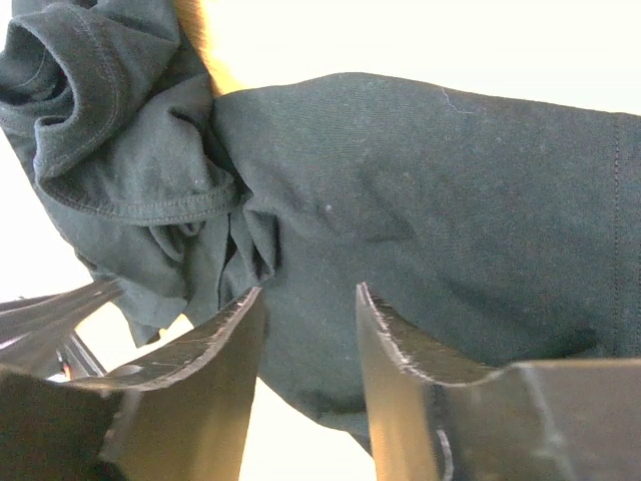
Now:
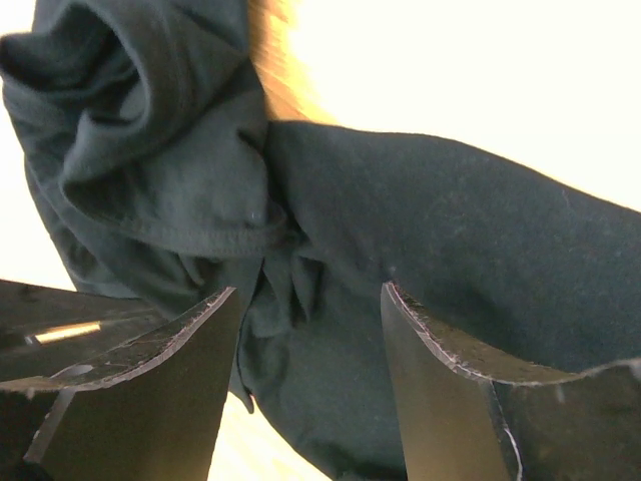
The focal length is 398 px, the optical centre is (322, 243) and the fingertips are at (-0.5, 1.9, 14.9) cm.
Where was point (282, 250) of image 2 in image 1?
[237, 209]
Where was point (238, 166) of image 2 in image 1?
[174, 140]
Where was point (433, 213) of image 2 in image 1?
[345, 143]
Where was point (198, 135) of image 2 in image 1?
[141, 120]
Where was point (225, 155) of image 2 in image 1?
[162, 133]
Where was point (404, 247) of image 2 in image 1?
[332, 182]
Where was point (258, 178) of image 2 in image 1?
[194, 148]
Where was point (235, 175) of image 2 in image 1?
[174, 149]
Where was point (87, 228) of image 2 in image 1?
[76, 218]
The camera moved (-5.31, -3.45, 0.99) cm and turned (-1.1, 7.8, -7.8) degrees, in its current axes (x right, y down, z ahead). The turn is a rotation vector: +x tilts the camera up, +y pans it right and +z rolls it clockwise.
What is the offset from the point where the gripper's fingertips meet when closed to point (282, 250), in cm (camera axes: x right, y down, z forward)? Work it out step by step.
Same point in image 1: (237, 209)
Lens distortion: small
Without the rotation = (237, 209) rotated by (1.1, -7.8, 7.8) degrees = (184, 184)
Disparity in x = 184 - 282 = -98 px
Pixels from centre = 184 - 322 = -138 px
Depth = (focal length * move right - pixels from centre * move ahead) / disparity = (398 * (-5.31) - (-138) * 0.99) / (-98) = (-2113.38 - (-136.62)) / (-98) = -1976.76 / (-98) = 20.2 cm
Right of the camera = (x - centre x) * depth / focal length = (282 - 322) * 20.2 / 398 = -2.0 cm
Down from the camera = (y - centre y) * depth / focal length = (250 - 243) * 20.2 / 398 = 0.4 cm
Offset = (right, down, depth) - fingertips = (-2.0, 0.4, 20.2) - (-0.5, 1.9, 14.9) = (-1.5, -1.5, 5.3) cm
Between the fingers? no
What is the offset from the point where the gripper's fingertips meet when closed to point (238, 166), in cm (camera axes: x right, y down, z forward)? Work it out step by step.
Same point in image 1: (174, 140)
Lens distortion: small
Without the rotation = (174, 140) rotated by (1.1, -7.8, 7.8) degrees = (125, 101)
Disparity in x = 125 - 238 = -113 px
Pixels from centre = 125 - 322 = -197 px
Depth = (focal length * move right - pixels from centre * move ahead) / disparity = (398 * (-5.31) - (-197) * 0.99) / (-113) = (-2113.38 - (-195.03)) / (-113) = -1918.35 / (-113) = 17.0 cm
Right of the camera = (x - centre x) * depth / focal length = (238 - 322) * 17.0 / 398 = -3.6 cm
Down from the camera = (y - centre y) * depth / focal length = (166 - 243) * 17.0 / 398 = -3.3 cm
Offset = (right, down, depth) - fingertips = (-3.6, -3.3, 17.0) - (-0.5, 1.9, 14.9) = (-3.1, -5.2, 2.1) cm
Between the fingers? no
